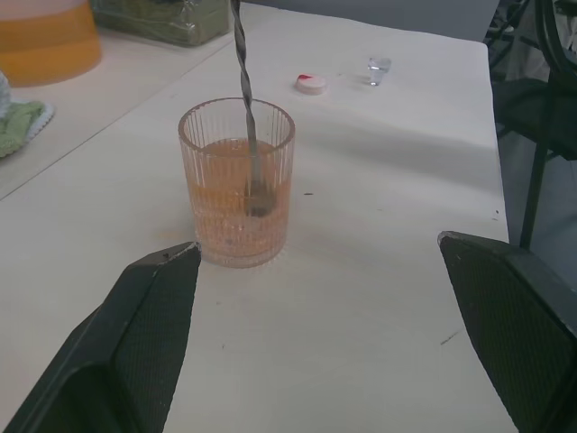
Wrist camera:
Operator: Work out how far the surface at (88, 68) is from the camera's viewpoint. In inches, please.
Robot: 17.8
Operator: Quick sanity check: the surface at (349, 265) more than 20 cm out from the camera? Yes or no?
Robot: Yes.
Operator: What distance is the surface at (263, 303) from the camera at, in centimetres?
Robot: 23.1
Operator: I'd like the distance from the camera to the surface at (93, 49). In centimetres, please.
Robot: 44.7
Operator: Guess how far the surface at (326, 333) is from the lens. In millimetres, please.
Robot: 217
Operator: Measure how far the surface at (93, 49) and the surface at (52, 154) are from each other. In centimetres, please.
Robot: 19.4
